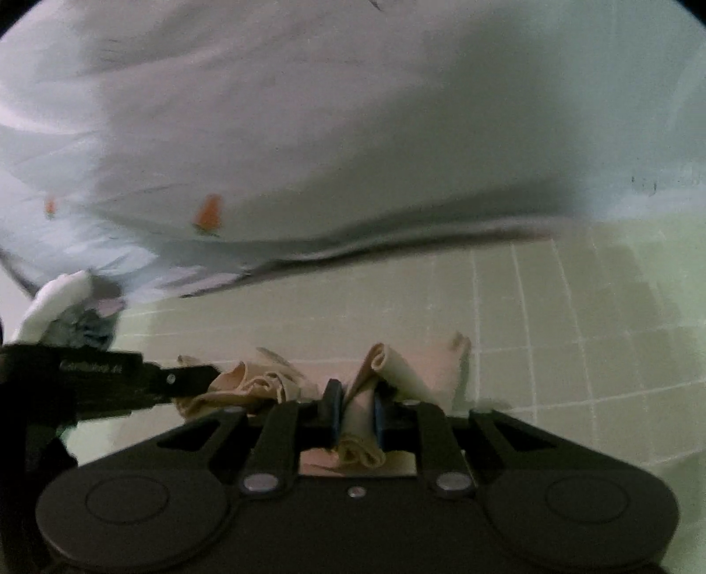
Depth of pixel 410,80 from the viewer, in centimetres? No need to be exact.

19 centimetres

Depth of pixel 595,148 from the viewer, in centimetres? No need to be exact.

21 centimetres

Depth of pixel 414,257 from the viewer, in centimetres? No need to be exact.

31 centimetres

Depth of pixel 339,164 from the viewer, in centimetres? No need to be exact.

26 centimetres

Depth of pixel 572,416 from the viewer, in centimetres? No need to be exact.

16 centimetres

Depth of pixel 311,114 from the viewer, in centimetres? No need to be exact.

22 centimetres

